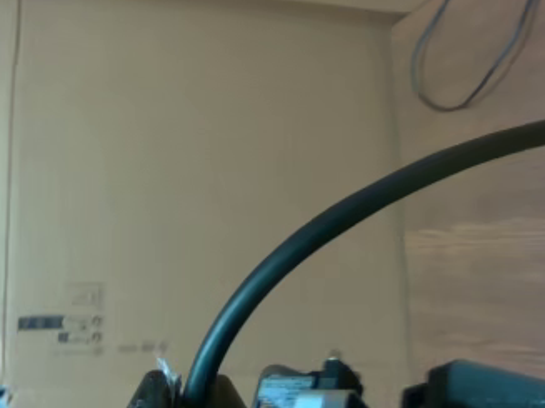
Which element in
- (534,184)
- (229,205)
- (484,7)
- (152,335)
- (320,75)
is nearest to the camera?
(534,184)

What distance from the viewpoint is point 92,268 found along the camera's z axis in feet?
2.80

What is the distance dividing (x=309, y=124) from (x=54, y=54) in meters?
0.46

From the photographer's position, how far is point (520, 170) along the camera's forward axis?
2.445 ft

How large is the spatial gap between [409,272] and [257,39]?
0.49m

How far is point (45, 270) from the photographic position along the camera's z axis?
0.83m

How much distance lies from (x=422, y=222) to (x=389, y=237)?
0.265ft

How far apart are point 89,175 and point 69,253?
0.437 feet

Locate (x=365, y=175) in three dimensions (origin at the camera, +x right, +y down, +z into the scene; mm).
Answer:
(164, -51, 1006)

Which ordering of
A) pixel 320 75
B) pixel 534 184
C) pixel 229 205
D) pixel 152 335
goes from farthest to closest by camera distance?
pixel 320 75 → pixel 229 205 → pixel 152 335 → pixel 534 184

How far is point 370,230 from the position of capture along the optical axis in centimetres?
99.3

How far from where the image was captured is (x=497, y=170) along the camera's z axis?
785 mm

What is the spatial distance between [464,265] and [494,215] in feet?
0.32

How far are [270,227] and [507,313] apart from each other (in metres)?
0.38

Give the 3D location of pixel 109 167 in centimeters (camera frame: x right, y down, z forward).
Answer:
(-27.4, -6.2, 88.0)

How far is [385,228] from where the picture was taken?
1.00 m

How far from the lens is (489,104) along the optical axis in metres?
0.80

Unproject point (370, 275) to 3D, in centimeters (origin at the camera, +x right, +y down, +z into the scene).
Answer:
(16.8, 12.5, 98.0)

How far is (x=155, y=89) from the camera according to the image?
0.92 m

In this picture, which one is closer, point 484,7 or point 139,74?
point 484,7

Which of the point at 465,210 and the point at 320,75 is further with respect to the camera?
the point at 320,75

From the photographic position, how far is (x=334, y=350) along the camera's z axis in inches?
37.07
